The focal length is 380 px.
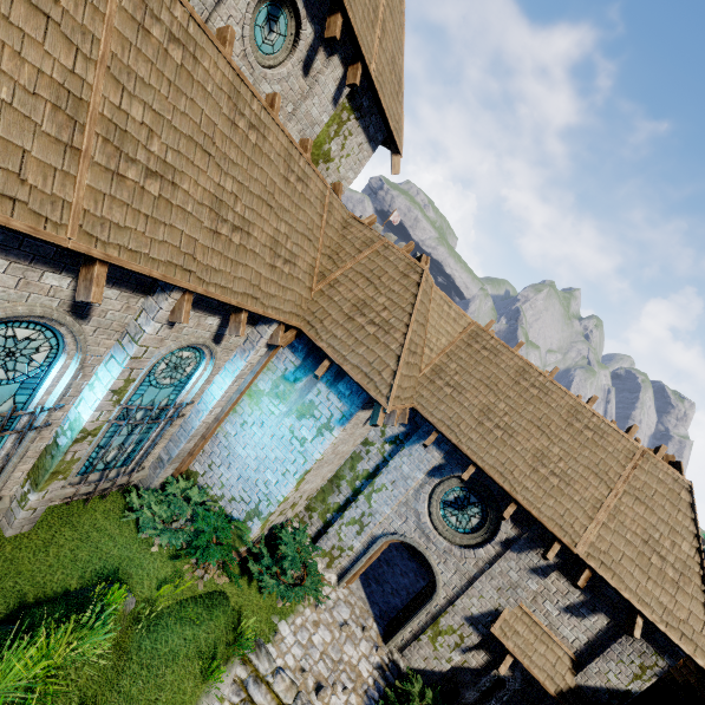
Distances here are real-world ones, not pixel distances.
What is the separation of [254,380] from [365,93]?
28.5 feet

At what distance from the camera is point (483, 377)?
11731 mm

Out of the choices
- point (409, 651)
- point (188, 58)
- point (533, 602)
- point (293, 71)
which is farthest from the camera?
point (409, 651)

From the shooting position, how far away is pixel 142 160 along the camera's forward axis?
4915 millimetres

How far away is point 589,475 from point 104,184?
1235 centimetres

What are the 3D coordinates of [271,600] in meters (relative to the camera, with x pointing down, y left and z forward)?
(6.59, 2.17, 9.88)

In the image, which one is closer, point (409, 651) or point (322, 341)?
point (322, 341)

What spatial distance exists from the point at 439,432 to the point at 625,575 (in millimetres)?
5370

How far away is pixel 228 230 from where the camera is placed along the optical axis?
661 centimetres

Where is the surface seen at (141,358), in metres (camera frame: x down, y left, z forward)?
(0.10, 3.58, 6.30)

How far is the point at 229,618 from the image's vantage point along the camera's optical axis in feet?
27.9

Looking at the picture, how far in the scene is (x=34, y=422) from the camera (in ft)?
19.8

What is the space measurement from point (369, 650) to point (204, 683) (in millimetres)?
5098

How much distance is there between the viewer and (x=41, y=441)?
6446 millimetres

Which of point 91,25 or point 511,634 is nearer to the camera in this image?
point 91,25

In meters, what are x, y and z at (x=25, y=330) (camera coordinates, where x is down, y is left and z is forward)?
(-0.31, 4.50, 5.08)

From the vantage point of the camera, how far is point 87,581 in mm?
7113

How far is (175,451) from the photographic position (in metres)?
9.32

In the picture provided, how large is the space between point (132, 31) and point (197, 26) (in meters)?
1.31

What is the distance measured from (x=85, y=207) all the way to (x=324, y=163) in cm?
849

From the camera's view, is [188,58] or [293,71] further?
[293,71]

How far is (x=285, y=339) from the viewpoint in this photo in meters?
9.21

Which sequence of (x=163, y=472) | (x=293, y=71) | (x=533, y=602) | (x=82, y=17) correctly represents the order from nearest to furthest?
(x=82, y=17), (x=293, y=71), (x=163, y=472), (x=533, y=602)
